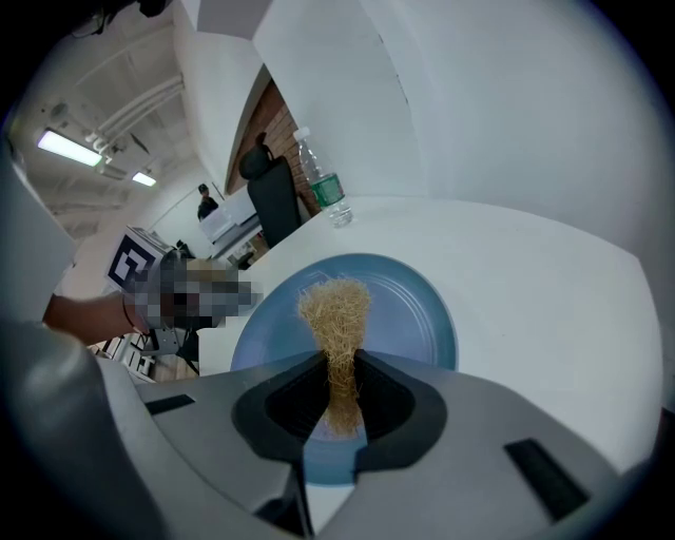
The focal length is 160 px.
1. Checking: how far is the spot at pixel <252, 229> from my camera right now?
I'd say 101.2 centimeters.
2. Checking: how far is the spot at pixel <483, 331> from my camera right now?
I'd say 11.5 centimeters.
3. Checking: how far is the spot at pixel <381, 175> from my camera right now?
I'd say 38.1 centimeters.
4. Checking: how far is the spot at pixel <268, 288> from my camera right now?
I'd say 30.9 centimeters.
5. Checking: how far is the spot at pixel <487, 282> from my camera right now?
I'd say 14.3 centimeters.
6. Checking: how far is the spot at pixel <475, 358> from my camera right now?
I'd say 10.5 centimeters.
